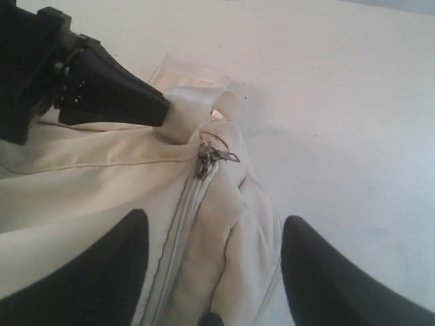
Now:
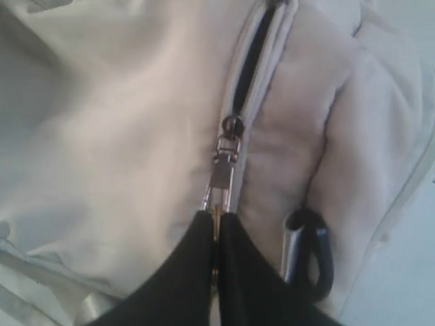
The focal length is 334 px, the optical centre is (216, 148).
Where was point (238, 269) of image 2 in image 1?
on the gripper
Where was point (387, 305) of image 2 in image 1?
out of view
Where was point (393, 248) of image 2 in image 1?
out of view
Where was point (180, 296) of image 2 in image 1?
on the gripper
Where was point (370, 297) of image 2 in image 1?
out of view
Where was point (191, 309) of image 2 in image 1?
on the gripper
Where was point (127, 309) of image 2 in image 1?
on the gripper
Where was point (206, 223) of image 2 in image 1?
on the gripper
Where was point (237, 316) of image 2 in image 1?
on the gripper
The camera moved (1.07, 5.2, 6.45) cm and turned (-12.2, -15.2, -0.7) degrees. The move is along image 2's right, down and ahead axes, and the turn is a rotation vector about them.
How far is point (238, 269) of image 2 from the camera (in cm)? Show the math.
Same point in image 1: it moves with the camera, so can't triangulate
Depth by eye ≈ 8.1 cm
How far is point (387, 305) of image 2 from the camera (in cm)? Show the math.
Same point in image 1: out of view, so can't triangulate
Depth by eye ≈ 27.8 cm
